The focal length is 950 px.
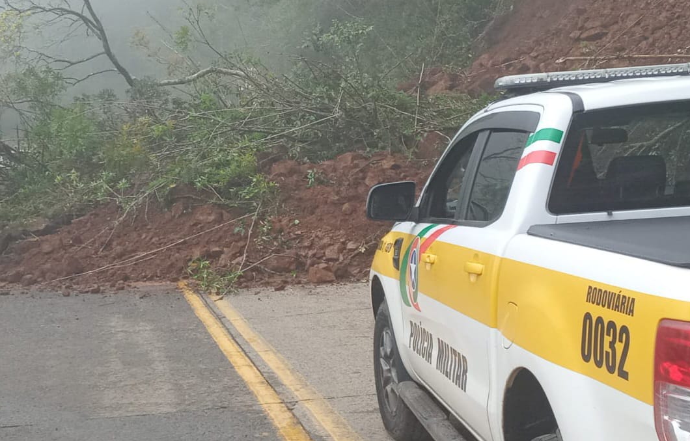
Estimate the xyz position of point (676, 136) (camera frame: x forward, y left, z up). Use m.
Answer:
(3.97, -1.40, 0.36)

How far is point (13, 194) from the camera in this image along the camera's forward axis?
53.7 feet

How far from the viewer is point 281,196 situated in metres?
13.7

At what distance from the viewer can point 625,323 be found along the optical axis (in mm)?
2484

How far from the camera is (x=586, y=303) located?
272 cm

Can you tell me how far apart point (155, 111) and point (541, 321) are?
14857mm

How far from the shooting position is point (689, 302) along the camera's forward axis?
2246 mm

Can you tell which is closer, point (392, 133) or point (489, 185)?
point (489, 185)

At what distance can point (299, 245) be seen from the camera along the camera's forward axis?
1279 cm

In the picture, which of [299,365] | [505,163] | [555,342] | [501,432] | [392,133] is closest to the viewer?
[555,342]

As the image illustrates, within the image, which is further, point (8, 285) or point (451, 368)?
point (8, 285)

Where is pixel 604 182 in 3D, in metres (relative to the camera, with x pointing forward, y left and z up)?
(3.68, -1.02, 0.15)

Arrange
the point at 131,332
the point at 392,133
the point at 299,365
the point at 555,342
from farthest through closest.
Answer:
1. the point at 392,133
2. the point at 131,332
3. the point at 299,365
4. the point at 555,342

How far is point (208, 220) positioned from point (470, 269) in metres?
10.0

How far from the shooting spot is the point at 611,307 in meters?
2.57

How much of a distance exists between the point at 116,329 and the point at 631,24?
13.4m

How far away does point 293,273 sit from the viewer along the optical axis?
12.2 meters

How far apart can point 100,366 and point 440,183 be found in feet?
13.9

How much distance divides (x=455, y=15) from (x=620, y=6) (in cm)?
563

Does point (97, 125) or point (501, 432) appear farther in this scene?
point (97, 125)

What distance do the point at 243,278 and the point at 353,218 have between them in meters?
1.92

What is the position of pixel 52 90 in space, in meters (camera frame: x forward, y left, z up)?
(20.06, 6.13, 2.72)

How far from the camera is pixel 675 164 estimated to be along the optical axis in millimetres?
3840
